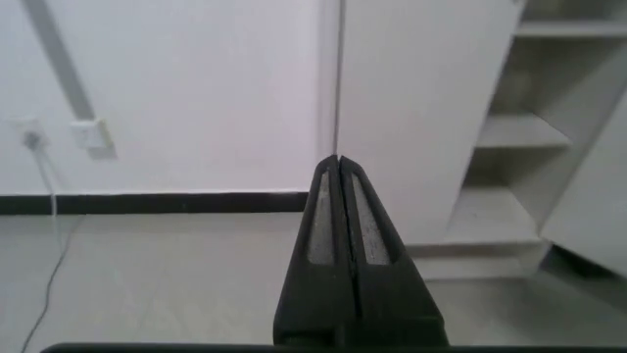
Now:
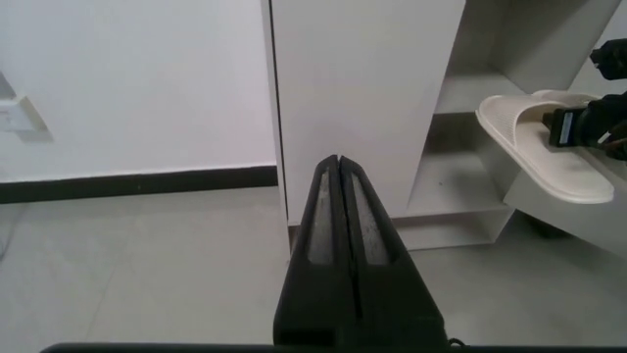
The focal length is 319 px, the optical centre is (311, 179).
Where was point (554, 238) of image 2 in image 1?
[592, 277]
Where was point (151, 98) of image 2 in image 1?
[209, 124]
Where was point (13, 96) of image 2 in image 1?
[93, 118]
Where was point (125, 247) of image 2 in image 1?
[171, 261]
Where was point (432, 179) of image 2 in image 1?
[468, 211]
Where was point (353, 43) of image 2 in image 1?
[409, 81]
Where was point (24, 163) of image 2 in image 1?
[88, 177]
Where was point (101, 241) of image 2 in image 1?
[149, 254]
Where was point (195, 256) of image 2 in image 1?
[236, 273]
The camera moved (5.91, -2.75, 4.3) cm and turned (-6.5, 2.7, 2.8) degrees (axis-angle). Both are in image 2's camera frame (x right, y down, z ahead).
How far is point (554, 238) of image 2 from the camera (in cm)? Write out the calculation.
Same point in image 1: (592, 277)
Lens distortion: too large to triangulate
Depth by eye ≈ 77.3 cm
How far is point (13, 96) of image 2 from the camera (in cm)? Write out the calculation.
Same point in image 1: (93, 118)
Lens distortion: small
With the camera's turn undone = (93, 118) rotated by (6.5, -2.7, -2.8) degrees = (60, 89)
Shift in x = 60 - 13 = 47 px
Pixels from centre = 60 - 311 = -251 px
Depth = (focal length * move right - pixels from centre * move ahead) / shift = (319 * 5.91 - (-251) * 4.3) / 47 = (1885.29 - (-1079.3)) / 47 = 2964.59 / 47 = 63.1 cm
